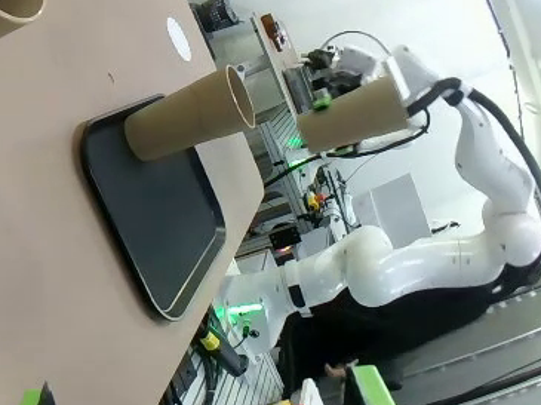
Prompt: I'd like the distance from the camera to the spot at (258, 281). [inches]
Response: 47.0

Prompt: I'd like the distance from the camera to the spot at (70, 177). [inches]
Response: 20.9

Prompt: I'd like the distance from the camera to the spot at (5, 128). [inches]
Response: 17.7

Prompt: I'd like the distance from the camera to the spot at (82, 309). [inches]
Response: 19.0

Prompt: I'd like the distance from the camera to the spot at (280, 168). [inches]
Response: 103.1

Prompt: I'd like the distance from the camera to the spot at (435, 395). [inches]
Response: 148.6

